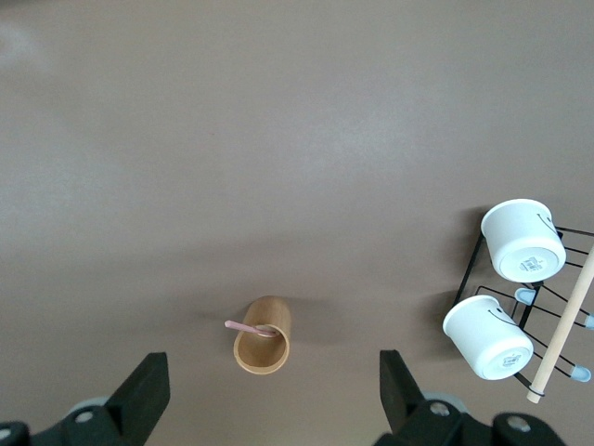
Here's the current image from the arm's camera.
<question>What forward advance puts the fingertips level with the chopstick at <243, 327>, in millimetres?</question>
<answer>Looks like 335 millimetres.</answer>
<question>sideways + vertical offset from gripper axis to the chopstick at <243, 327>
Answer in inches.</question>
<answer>Move the gripper 2.6 inches left and 5.0 inches down.</answer>
